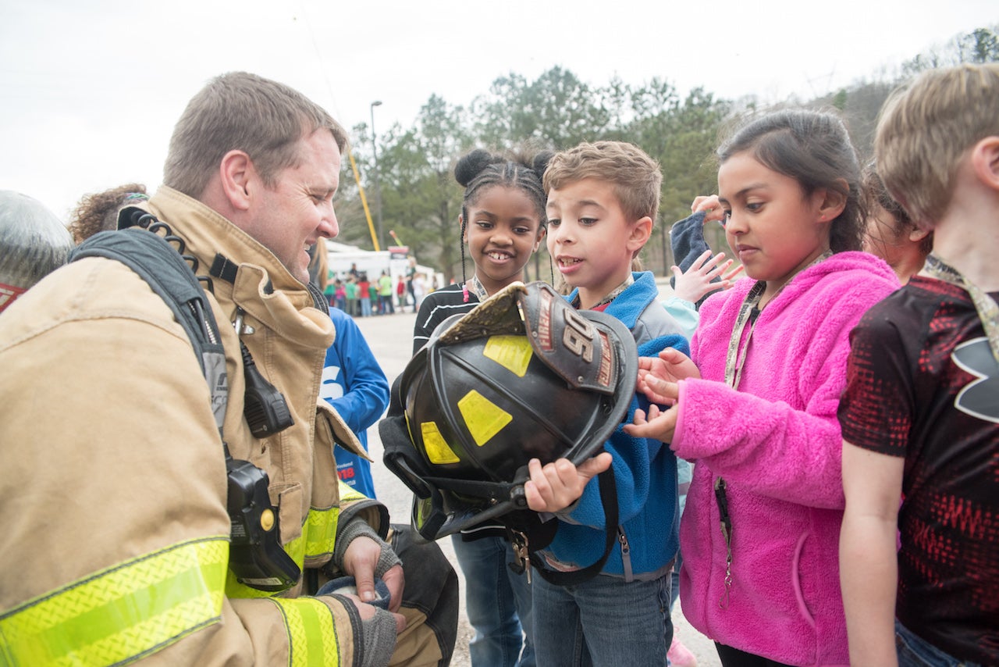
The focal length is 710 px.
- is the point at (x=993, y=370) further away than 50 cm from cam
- Yes.
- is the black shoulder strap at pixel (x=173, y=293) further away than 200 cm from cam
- No.
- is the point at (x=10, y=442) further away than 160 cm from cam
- No.
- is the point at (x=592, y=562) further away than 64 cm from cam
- Yes.
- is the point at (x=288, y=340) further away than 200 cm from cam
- No.
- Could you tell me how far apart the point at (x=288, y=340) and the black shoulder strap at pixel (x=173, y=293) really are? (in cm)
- I'd say 21.1 cm.
